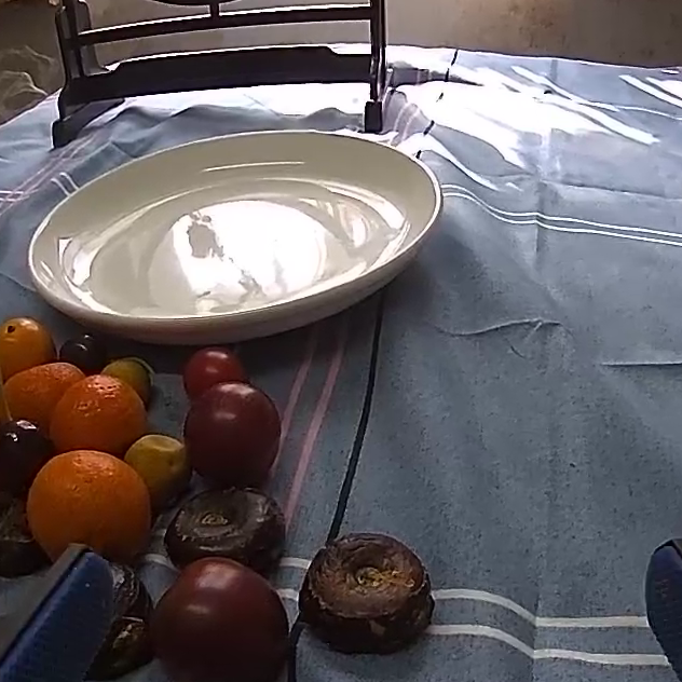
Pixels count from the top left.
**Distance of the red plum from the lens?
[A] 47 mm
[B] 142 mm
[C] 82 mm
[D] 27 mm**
[C]

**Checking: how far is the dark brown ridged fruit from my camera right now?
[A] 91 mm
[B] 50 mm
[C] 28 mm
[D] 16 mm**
[A]

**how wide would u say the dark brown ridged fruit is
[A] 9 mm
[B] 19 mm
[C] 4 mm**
[B]

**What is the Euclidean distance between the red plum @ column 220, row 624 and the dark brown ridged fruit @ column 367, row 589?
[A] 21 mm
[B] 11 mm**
[A]

